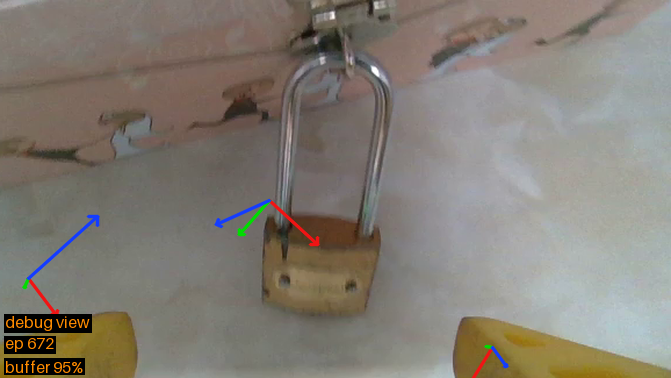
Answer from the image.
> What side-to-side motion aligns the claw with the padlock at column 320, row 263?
From here, 0.6 centimeters to the right.
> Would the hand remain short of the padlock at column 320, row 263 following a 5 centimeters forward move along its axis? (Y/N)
N
